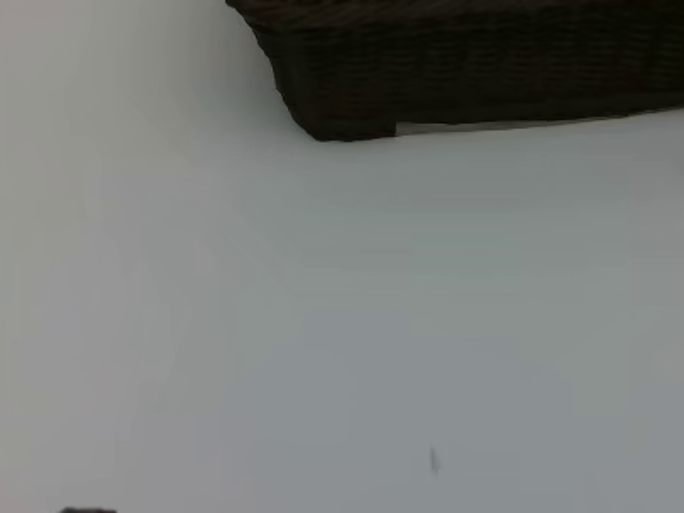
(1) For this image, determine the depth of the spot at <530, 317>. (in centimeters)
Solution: 47.0 cm
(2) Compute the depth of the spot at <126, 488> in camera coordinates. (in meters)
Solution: 0.419 m
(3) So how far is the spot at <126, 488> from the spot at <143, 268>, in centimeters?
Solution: 11.6 cm
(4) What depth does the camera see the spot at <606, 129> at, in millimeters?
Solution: 553 mm
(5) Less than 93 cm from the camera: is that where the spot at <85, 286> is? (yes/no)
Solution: yes
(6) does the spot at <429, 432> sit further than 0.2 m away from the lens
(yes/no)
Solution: yes
